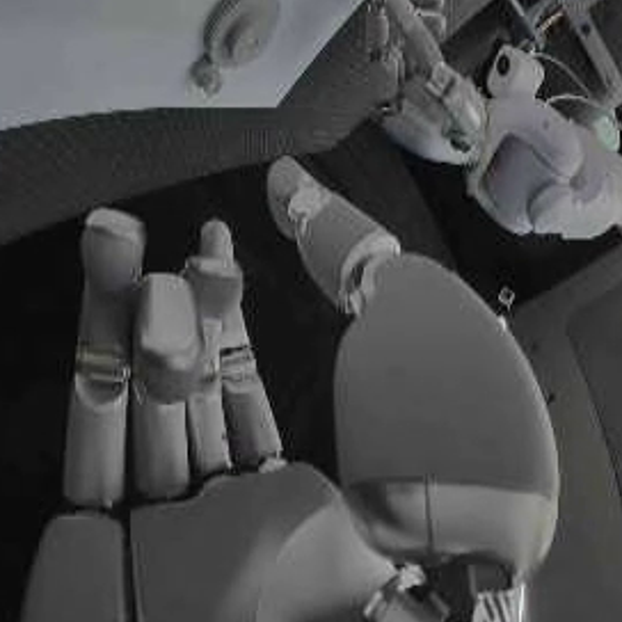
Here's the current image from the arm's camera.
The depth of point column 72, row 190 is 7.7 in.
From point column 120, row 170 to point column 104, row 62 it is 4.4 in.
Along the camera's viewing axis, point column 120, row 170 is 9.0 in out.
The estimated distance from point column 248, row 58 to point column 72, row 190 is 6.5 in.
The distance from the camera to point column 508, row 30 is 41.8 in.
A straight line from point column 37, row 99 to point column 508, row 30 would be 68.6 in long.
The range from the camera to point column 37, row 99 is 4.3 in.
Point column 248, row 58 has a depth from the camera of 7.7 in.
